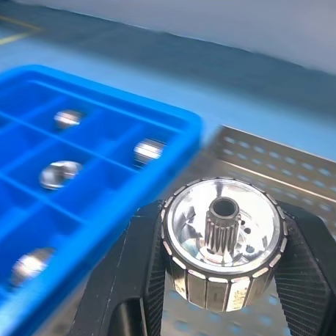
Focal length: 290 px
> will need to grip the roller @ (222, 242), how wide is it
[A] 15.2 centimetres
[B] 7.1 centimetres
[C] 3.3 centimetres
[C] 3.3 centimetres
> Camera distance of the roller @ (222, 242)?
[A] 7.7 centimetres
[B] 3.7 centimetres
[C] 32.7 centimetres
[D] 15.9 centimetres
[A] 7.7 centimetres
